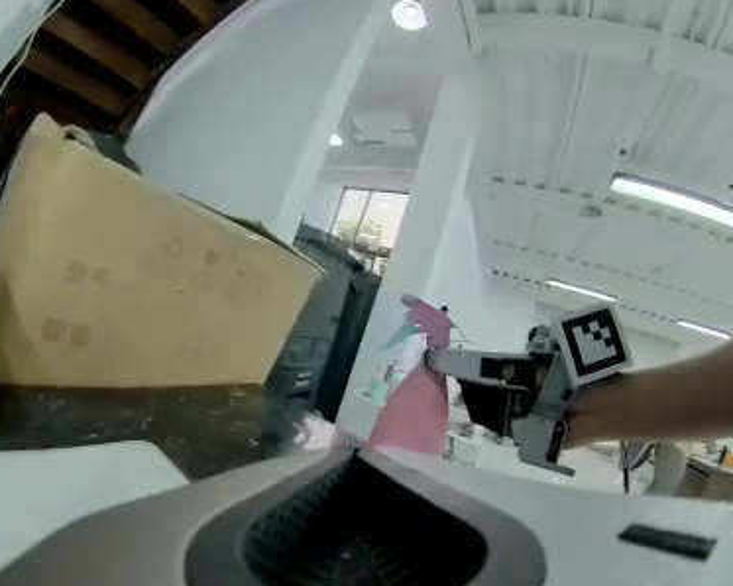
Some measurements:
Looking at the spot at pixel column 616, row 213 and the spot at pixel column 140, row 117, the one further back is the spot at pixel column 616, row 213.
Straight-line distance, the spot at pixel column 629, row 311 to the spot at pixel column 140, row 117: 6.41 meters.
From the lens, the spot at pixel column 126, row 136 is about 1.60 meters away.
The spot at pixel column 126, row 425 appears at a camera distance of 0.26 meters.
